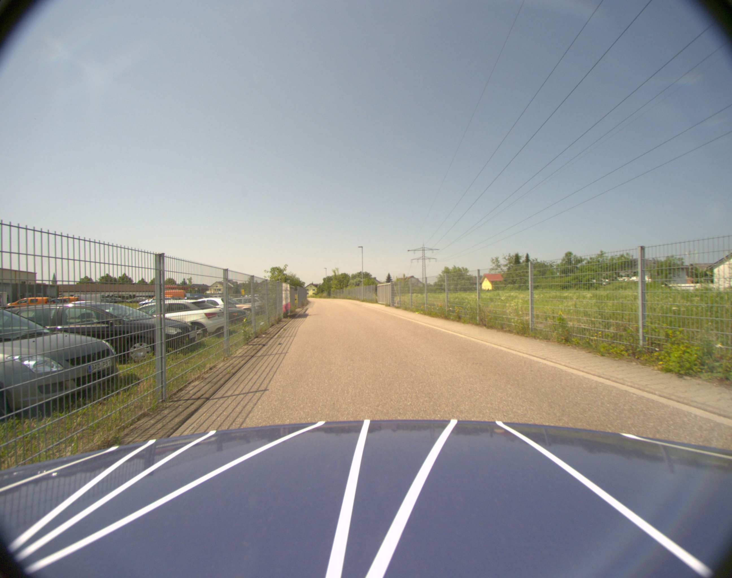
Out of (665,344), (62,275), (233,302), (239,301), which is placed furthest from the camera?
(239,301)

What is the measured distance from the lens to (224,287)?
19.6 ft

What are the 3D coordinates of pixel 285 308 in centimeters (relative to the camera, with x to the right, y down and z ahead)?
(-494, 99, 1539)

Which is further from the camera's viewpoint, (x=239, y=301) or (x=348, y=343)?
(x=348, y=343)

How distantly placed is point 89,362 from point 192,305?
2069 mm

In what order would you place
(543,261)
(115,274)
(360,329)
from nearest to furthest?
(115,274) < (360,329) < (543,261)

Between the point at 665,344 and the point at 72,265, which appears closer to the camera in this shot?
the point at 72,265

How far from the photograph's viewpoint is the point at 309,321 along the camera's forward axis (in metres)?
14.5

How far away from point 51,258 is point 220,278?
359 cm

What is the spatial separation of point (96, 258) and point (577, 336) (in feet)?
29.5

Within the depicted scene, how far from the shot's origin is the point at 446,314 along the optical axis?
11851 millimetres

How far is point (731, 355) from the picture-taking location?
398cm

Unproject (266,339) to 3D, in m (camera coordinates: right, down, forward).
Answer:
(-3.51, 1.68, 8.94)

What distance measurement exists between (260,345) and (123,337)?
17.0ft

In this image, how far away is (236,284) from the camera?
22.5 feet

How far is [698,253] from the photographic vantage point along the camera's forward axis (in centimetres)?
394

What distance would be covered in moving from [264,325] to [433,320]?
298 inches

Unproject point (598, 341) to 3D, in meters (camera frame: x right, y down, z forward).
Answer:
(5.31, 1.14, 5.91)

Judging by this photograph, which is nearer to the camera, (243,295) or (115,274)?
(115,274)

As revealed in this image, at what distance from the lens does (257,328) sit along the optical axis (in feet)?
29.5

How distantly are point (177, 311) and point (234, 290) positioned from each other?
2.76m

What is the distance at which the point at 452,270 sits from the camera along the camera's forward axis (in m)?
67.1

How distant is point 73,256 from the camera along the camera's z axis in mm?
2380
